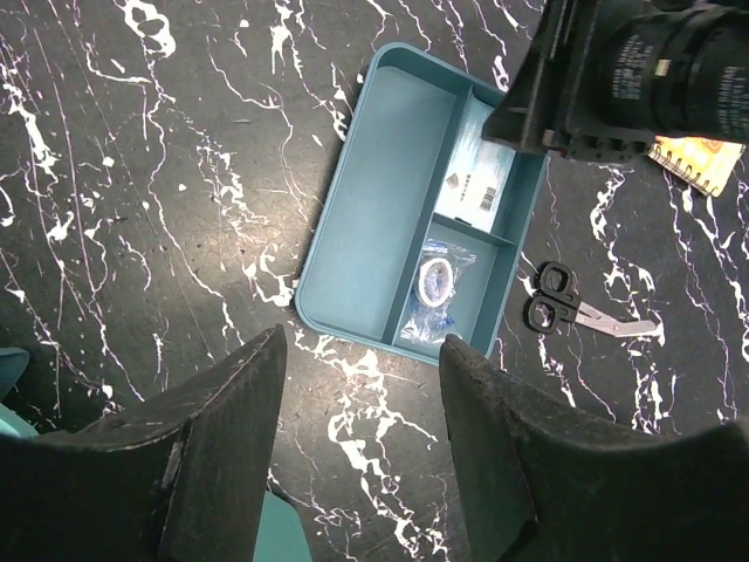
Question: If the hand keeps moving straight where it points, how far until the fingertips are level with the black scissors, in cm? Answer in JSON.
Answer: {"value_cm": 16.5}

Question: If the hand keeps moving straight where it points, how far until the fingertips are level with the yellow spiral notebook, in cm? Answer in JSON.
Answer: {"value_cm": 28.0}

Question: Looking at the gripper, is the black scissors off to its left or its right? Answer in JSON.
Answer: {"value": "right"}

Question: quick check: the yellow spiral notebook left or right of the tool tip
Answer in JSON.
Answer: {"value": "right"}

